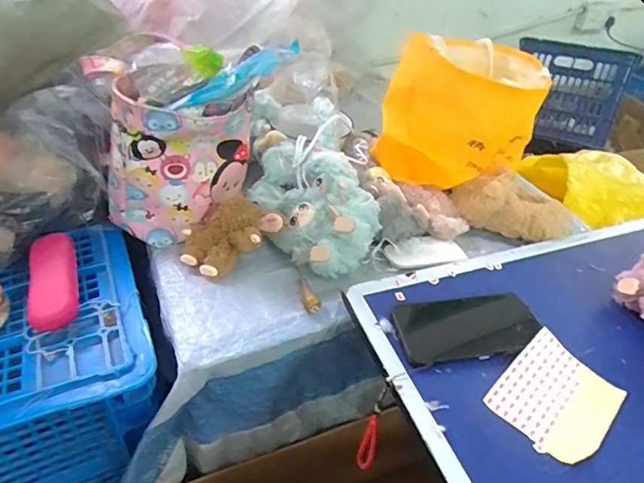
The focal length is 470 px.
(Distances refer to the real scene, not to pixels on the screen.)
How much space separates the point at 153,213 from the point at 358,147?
341 millimetres

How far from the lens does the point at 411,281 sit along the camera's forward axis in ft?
1.907

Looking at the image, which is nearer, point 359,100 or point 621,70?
point 359,100

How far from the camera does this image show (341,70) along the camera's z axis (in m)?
1.065

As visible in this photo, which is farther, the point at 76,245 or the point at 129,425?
the point at 76,245

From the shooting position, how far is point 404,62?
0.663 m

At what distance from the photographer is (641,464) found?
1.374ft

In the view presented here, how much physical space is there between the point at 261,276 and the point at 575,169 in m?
0.728

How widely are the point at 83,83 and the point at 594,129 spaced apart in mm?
1335

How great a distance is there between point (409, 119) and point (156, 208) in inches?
14.62

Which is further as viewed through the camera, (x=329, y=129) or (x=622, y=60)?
(x=622, y=60)

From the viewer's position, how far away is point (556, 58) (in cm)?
137.4

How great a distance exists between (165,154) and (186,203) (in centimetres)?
7.3

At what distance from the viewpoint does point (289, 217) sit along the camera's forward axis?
2.082ft

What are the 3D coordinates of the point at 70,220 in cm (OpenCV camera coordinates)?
(-33.2, -2.8, 61.5)

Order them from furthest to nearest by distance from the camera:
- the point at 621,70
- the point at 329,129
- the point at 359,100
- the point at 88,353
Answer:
the point at 621,70, the point at 359,100, the point at 329,129, the point at 88,353

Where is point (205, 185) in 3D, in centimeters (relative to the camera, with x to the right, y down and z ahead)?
(-15.5, -7.4, 61.6)

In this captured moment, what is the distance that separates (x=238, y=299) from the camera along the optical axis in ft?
1.871

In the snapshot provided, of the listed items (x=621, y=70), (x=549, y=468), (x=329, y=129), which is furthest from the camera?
(x=621, y=70)

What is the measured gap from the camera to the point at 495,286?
1.903ft

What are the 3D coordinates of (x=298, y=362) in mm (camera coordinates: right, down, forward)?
(-29, 147, 569)

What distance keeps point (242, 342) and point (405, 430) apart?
0.487 metres

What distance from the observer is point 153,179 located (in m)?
0.581
